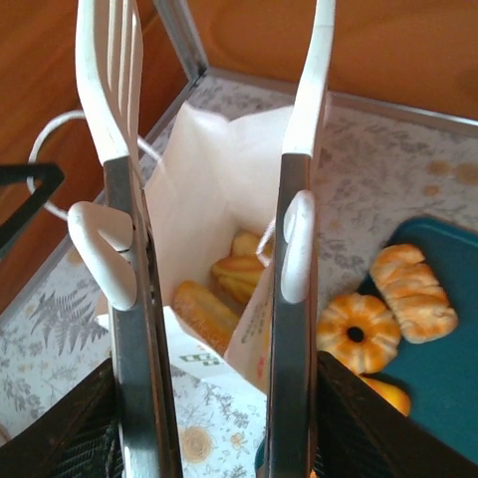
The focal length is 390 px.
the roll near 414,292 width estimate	0.059 m
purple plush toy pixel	can't see any purple plush toy
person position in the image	not in the image
